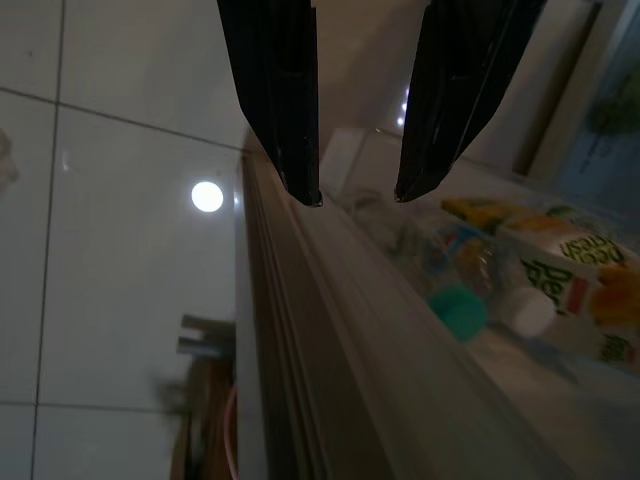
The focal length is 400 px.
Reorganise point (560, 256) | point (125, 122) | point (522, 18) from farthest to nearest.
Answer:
point (125, 122), point (560, 256), point (522, 18)

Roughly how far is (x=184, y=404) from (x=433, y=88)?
911mm

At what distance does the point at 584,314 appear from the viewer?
6.41 inches

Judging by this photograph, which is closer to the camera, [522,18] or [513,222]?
[522,18]

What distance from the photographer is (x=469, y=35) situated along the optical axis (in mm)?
70

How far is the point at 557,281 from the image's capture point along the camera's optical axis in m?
0.166

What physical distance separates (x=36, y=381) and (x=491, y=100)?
0.944 m

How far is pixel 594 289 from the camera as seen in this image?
0.523 feet

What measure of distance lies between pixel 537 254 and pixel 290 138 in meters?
0.136

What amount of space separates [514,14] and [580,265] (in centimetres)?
13.1

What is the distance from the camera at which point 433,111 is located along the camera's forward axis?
3.16 inches

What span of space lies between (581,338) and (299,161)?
0.481ft

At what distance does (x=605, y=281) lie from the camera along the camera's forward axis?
0.515ft

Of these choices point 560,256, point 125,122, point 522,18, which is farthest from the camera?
point 125,122

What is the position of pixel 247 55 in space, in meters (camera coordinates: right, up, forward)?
(-0.013, 0.034, 0.069)

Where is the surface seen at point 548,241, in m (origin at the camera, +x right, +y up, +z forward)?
(0.100, 0.002, 0.173)

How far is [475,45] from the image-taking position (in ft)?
0.228

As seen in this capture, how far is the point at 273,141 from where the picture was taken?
8.4 cm

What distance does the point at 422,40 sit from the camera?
0.264ft

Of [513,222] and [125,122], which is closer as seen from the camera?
[513,222]

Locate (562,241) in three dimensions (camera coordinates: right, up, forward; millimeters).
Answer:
(105, 2, 171)

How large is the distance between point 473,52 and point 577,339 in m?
0.144

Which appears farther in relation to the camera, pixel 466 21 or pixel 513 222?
pixel 513 222
